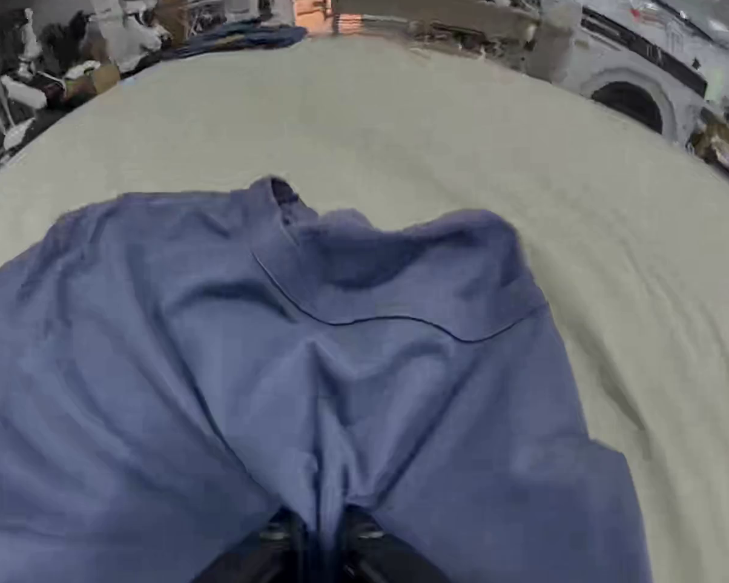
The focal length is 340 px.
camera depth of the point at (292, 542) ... 8 cm.
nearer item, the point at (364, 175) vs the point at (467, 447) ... The point at (467, 447).
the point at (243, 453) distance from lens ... 10 cm.
